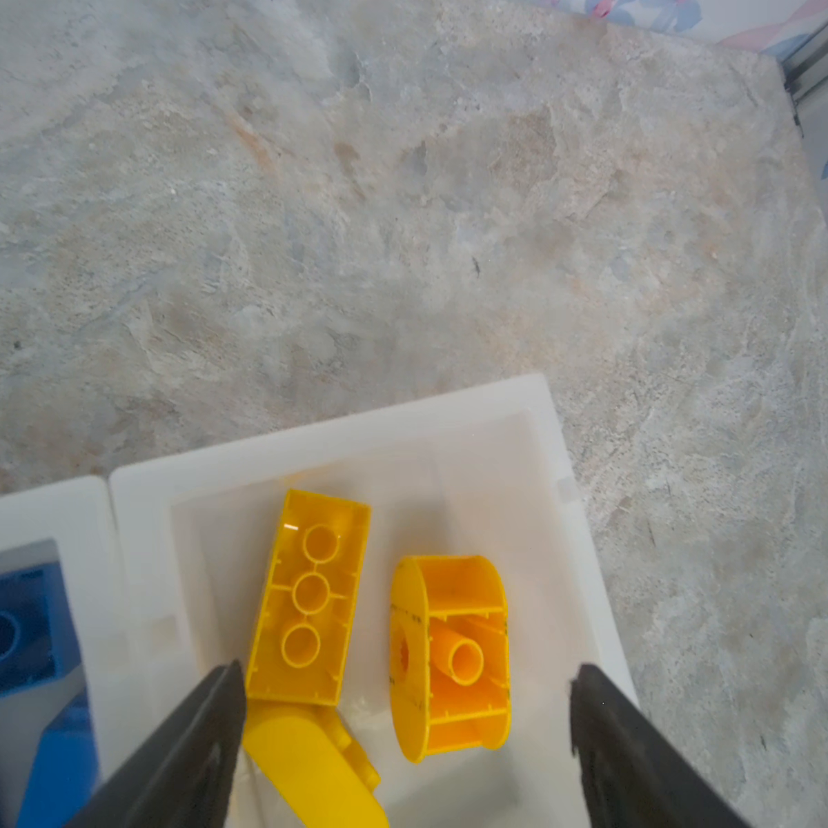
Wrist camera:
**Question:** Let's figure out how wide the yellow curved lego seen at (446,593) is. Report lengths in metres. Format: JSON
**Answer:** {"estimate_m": 0.044}

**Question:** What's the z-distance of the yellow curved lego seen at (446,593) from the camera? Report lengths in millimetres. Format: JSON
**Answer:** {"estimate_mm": 166}

